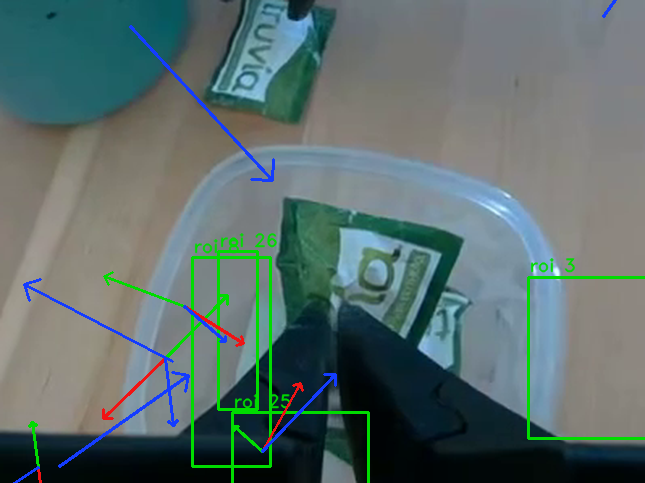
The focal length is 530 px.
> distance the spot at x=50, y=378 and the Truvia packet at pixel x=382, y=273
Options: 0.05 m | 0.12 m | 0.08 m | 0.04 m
0.12 m
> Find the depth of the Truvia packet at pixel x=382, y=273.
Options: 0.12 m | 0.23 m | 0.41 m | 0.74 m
0.12 m
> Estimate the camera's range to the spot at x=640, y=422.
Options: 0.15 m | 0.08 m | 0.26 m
0.15 m
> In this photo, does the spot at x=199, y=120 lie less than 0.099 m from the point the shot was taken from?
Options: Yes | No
No
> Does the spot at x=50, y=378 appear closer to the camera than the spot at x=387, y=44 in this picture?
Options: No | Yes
Yes
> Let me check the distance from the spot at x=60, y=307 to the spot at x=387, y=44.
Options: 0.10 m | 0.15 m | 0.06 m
0.15 m
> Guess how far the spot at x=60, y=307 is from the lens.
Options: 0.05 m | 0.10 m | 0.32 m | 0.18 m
0.18 m
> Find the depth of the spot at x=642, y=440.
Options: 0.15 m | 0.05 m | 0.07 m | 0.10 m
0.15 m
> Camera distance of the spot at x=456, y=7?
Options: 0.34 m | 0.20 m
0.20 m
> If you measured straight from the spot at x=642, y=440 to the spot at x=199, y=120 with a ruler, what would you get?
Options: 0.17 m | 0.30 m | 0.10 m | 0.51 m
0.17 m
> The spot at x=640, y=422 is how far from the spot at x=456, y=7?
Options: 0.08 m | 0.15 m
0.15 m
